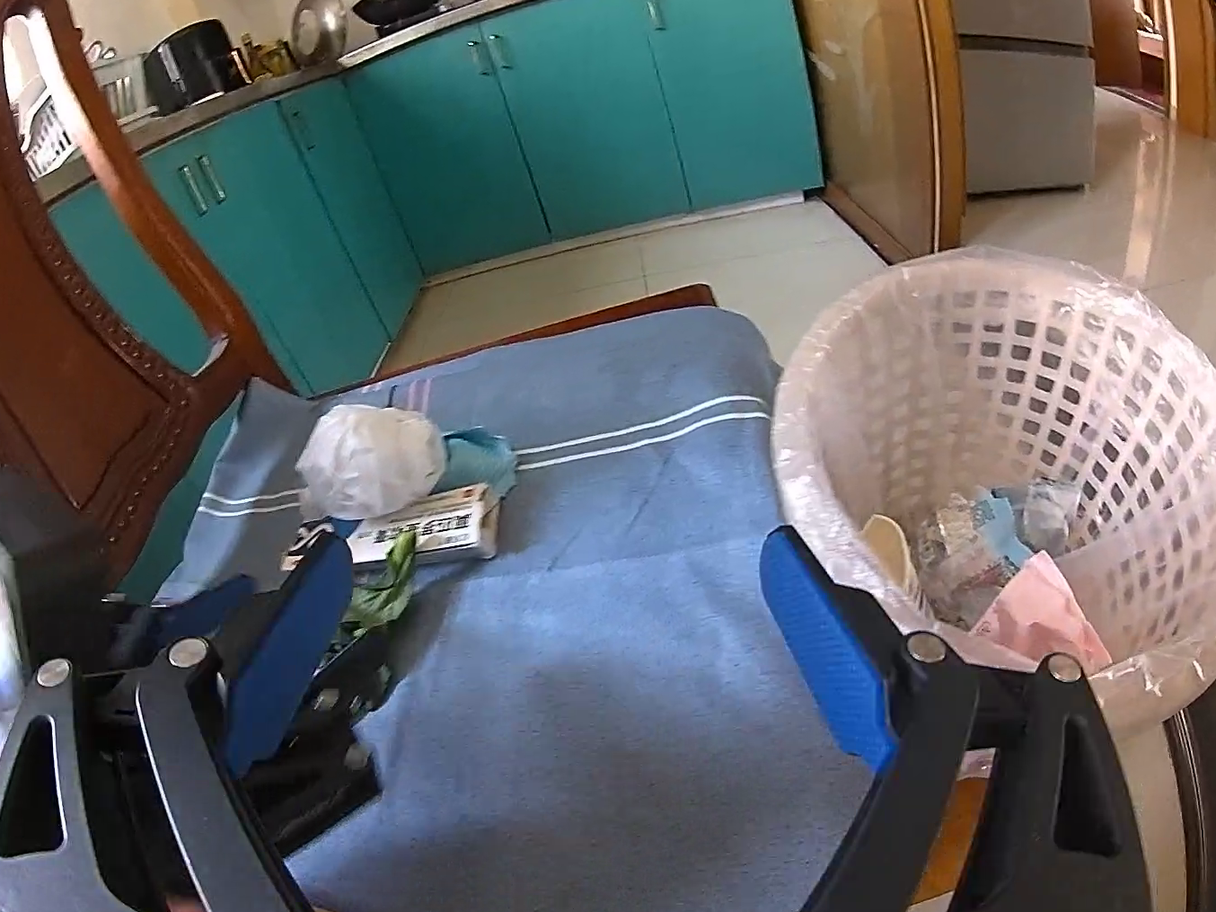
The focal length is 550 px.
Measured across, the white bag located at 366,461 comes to 6 centimeters.
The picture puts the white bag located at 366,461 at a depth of 26 centimeters.
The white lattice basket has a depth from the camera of 29 centimeters.
